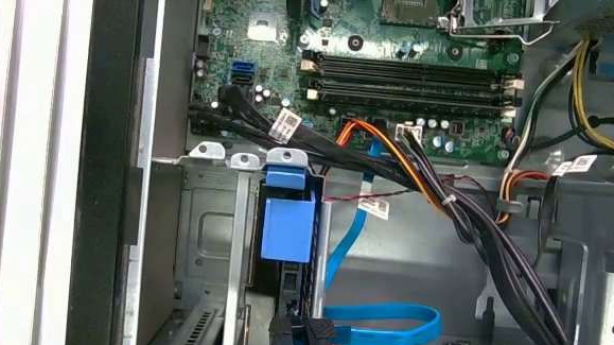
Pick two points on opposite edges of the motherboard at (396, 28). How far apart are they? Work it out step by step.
True span: about 24.4 cm
Edge pixels: (200, 10), (521, 41)
Apparent span = sqrt((521 - 200)^2 + (41 - 10)^2) = 322 px
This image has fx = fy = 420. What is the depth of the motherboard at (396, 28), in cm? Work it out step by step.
Distance from the camera = focal length * true span / apparent span = 420 * 24.4 / 322 = 31.8 cm
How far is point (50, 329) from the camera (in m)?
0.352
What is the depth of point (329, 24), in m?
0.319
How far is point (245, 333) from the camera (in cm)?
18.8
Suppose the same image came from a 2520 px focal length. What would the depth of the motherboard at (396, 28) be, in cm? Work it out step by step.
Distance from the camera = focal length * true span / apparent span = 2520 * 24.4 / 322 = 191.0 cm
